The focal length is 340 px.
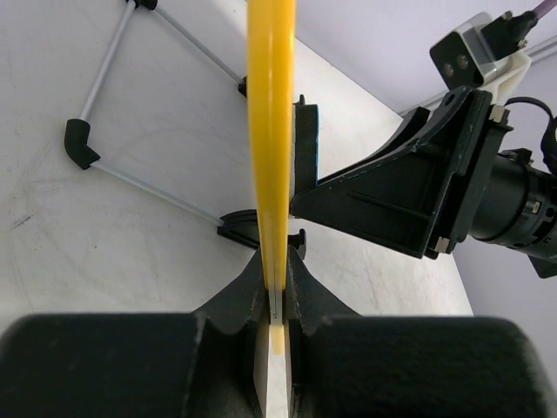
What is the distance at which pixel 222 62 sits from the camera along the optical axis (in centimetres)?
31.1

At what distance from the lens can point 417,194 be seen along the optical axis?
0.20 m

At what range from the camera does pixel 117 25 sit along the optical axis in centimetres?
22.8

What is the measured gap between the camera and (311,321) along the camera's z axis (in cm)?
7.1

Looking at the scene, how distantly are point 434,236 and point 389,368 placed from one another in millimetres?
191

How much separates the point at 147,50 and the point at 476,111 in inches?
8.68

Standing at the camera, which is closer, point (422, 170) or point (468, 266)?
point (422, 170)

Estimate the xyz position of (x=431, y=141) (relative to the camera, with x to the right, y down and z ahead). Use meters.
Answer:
(0.087, -0.042, 0.197)

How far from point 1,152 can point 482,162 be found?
243mm

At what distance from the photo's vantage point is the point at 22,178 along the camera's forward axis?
0.15 m

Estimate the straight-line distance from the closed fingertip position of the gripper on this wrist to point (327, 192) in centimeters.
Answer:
7.3

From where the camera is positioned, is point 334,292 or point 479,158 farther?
point 334,292

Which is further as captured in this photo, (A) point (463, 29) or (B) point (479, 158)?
(A) point (463, 29)

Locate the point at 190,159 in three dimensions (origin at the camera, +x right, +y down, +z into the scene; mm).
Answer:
(-64, -39, 241)

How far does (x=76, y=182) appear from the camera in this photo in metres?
0.17

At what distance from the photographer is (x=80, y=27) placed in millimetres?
205

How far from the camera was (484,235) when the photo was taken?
22.0 centimetres

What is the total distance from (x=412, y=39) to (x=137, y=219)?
0.58 meters

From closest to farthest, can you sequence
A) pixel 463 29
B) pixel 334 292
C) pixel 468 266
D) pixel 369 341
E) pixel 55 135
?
pixel 369 341, pixel 55 135, pixel 463 29, pixel 334 292, pixel 468 266

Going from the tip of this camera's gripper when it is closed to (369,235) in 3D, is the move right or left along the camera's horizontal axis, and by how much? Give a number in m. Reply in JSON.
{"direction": "right", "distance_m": 0.055}

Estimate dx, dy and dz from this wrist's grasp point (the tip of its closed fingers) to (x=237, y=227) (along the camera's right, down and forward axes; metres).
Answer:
(-0.029, -0.008, 0.089)

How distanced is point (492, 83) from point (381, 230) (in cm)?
12.5

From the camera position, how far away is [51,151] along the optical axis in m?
0.17

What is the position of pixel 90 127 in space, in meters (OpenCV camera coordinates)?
(-0.103, -0.047, 0.183)

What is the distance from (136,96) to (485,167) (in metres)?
0.22

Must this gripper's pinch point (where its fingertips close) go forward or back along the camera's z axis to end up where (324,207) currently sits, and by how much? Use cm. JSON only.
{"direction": "forward", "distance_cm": 6.0}

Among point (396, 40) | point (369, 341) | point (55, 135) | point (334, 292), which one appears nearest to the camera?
point (369, 341)
